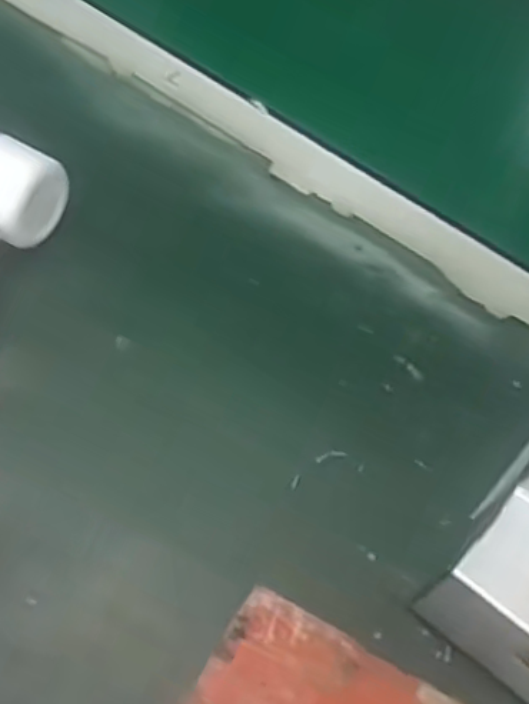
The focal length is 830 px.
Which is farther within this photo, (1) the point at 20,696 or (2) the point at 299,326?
(2) the point at 299,326

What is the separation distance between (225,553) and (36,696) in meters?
0.123

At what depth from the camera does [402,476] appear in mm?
477

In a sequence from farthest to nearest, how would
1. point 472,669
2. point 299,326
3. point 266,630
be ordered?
point 299,326
point 472,669
point 266,630

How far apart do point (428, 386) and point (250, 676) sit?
212 mm

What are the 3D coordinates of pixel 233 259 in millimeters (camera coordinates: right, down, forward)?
(-20, -58, 532)

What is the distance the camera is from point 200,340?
507mm

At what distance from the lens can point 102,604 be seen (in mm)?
426

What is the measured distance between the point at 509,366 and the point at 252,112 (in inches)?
10.00

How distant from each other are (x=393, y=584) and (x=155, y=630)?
129 mm

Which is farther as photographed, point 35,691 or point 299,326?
point 299,326

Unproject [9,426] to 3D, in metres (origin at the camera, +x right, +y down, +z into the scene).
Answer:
(-0.148, 0.043, 0.467)

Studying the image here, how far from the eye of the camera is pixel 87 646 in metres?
0.416

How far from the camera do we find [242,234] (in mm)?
538

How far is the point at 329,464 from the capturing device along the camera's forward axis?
475 mm

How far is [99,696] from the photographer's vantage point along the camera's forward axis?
0.407 meters

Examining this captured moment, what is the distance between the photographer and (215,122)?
58.2cm

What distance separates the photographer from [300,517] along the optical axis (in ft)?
1.502

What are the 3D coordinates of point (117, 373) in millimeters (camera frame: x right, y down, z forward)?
(-88, 13, 490)

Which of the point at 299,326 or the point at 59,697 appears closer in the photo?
the point at 59,697

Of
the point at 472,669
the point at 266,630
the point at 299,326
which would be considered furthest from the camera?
the point at 299,326

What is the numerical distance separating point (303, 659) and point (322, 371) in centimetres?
18.0

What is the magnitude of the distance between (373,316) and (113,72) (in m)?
0.251
